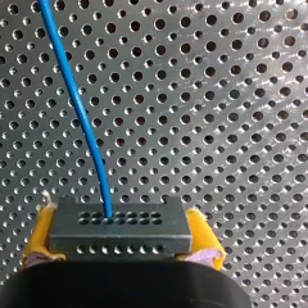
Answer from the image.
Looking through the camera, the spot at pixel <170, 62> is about 32.7 centimetres away.
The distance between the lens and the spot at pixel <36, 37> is 32.2 centimetres.
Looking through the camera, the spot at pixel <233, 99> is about 33.8 centimetres away.
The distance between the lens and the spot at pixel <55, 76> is 33.4 centimetres.
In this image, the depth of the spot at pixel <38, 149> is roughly 36.3 centimetres.
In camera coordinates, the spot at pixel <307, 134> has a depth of 35.0 centimetres.
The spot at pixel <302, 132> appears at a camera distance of 34.8 centimetres.
